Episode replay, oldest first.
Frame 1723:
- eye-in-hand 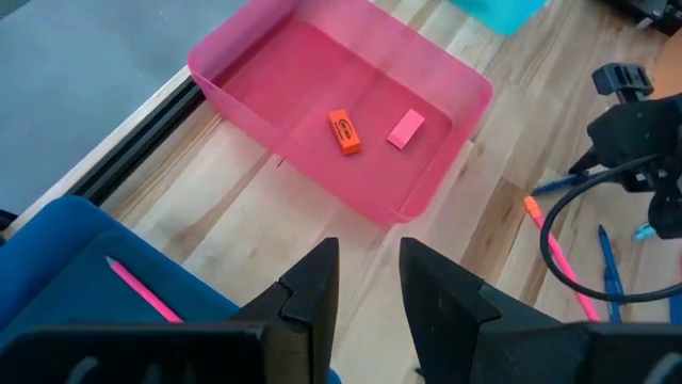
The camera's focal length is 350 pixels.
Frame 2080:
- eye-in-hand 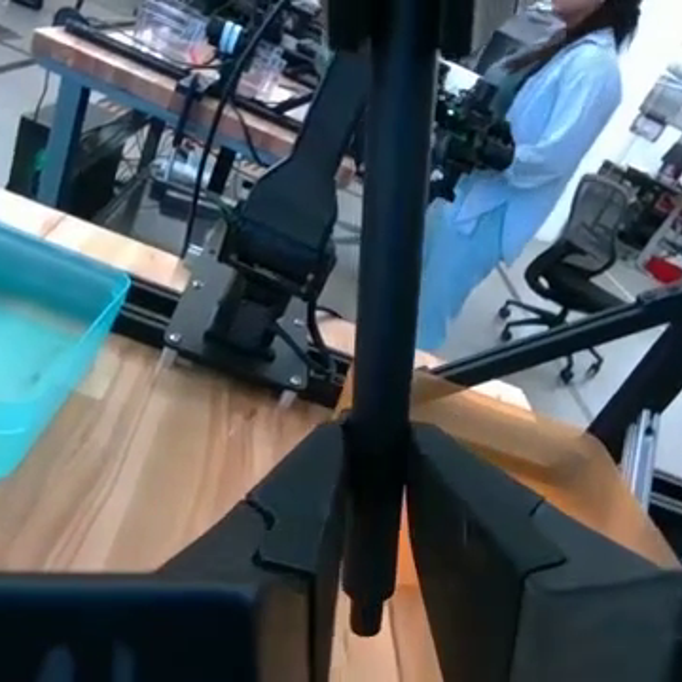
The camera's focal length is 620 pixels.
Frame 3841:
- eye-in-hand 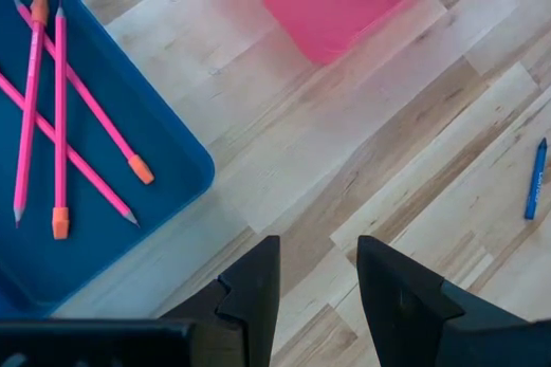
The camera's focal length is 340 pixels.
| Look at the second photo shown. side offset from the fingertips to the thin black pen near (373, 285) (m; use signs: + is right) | -0.003 |
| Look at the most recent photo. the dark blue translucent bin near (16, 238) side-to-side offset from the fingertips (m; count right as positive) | -0.230 |
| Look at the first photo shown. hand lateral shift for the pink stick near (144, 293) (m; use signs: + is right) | -0.181 |
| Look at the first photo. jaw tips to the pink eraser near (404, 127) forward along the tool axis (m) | 0.297 |
